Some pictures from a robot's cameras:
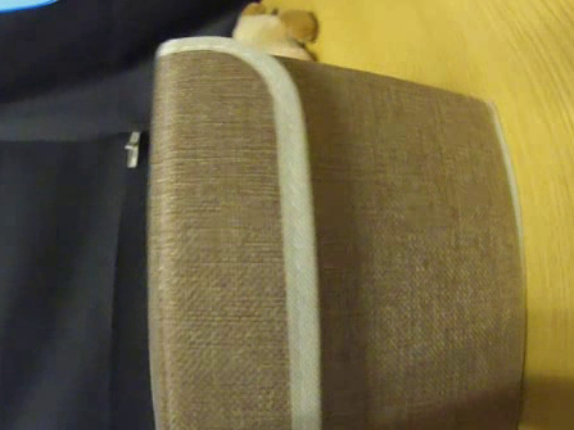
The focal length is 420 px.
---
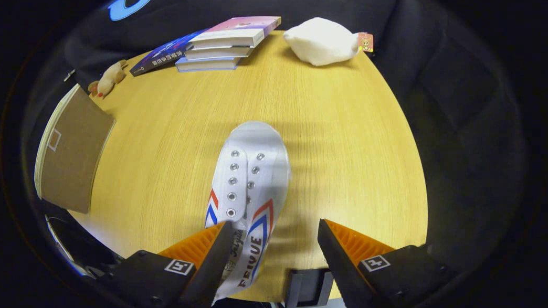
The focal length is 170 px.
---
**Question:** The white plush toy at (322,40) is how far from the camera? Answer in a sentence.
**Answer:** Relative to the camera, the white plush toy at (322,40) sits at a depth of 26.2 cm.

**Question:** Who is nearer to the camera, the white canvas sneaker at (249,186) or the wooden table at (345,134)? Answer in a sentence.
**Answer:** In the depth comparison of the white canvas sneaker at (249,186) and the wooden table at (345,134), the closer one is the white canvas sneaker.

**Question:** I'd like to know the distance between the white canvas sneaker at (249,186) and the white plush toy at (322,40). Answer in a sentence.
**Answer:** The white plush toy at (322,40) lies at a distance from the white canvas sneaker at (249,186) of about 33.3 cm.

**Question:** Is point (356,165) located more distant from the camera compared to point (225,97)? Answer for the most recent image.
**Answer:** No

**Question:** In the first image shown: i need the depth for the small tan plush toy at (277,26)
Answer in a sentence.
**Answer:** In camera coordinates, the small tan plush toy at (277,26) has a depth of 48.0 cm.

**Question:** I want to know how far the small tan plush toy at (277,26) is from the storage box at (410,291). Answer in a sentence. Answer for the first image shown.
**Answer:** From the small tan plush toy at (277,26) to the storage box at (410,291) it is 44.7 cm.

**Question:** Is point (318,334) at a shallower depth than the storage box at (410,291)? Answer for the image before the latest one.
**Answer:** Yes

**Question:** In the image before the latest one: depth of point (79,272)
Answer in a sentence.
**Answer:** Measured from the camera, point (79,272) is 98.8 cm away.

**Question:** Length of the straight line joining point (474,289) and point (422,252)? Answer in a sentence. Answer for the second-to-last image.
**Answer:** The distance separating point (474,289) and point (422,252) is roughly 3.6 cm.

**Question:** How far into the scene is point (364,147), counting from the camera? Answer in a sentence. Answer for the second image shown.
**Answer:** The camera sees point (364,147) at a depth of 23.5 cm.

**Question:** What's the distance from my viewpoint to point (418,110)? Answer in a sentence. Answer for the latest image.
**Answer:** The z-distance from the camera to point (418,110) is 54.6 cm.

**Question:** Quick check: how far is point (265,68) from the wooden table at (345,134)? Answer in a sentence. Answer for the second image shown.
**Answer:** The distance separating point (265,68) and the wooden table at (345,134) is roughly 23.9 cm.

